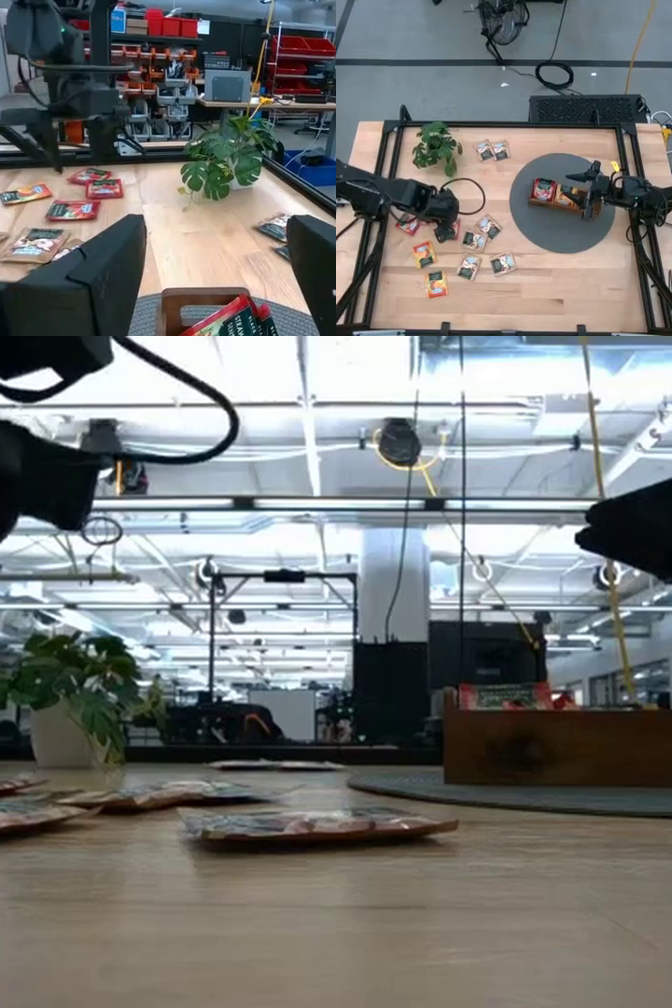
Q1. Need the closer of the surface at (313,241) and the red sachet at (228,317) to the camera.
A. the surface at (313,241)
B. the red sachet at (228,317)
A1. A.

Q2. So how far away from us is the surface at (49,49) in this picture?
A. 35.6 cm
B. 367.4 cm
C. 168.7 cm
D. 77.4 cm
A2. A.

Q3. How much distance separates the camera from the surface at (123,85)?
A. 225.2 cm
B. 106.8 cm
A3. A.

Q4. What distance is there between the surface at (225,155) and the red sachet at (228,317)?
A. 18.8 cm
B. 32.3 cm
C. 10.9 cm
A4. B.

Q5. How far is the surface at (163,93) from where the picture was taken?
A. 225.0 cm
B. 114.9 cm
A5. A.

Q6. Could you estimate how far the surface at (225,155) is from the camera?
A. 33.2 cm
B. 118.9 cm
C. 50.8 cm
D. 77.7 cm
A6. C.

